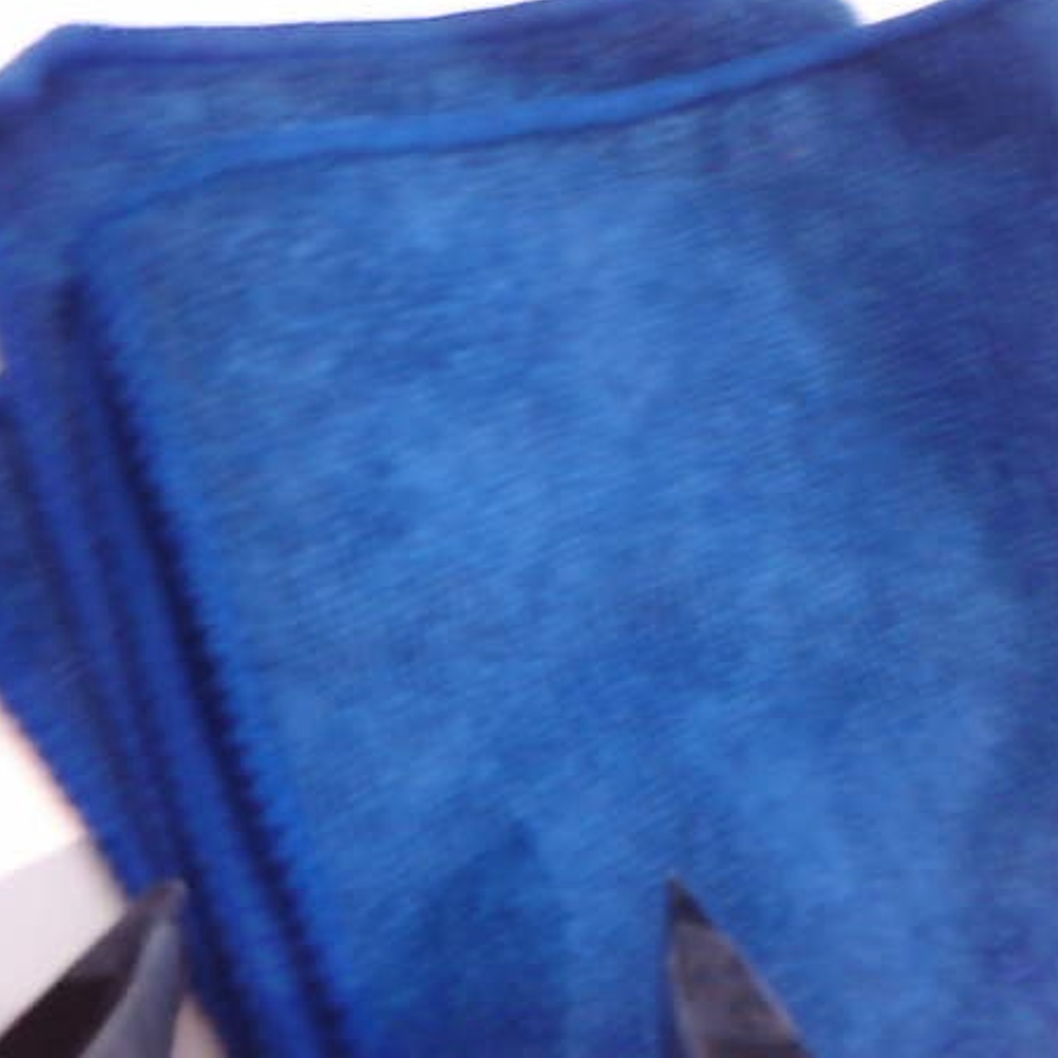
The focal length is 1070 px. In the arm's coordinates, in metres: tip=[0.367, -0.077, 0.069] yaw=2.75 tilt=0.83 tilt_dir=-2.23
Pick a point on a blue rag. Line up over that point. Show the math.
Blue rag: at (627, 481)
Going straight down, the gripper lands at: (381, 903)
Error right in the image ≈ 0.029 m
Error up in the image ≈ 0.051 m
Image right, in the arm's axes = (cos(yaw), sin(yaw)) = (cos(2.75), sin(2.75)) = (-0.924, 0.382)
Image up, in the arm's axes = (-sin(yaw), cos(yaw)) = (-0.382, -0.924)
Move = error right × image right + error up × image up = 0.029 × (-0.924, 0.382) + 0.051 × (-0.382, -0.924) = (-0.046, -0.036) m
Target = tip + move = (0.367, -0.077) + (-0.046, -0.036) = (0.321, -0.113) m
Distance to move = √((-0.046)² + (-0.036)²) = 0.058 m
Lined up before the move (within 0.02 m)? 0.058 ≥ 0.02, so no
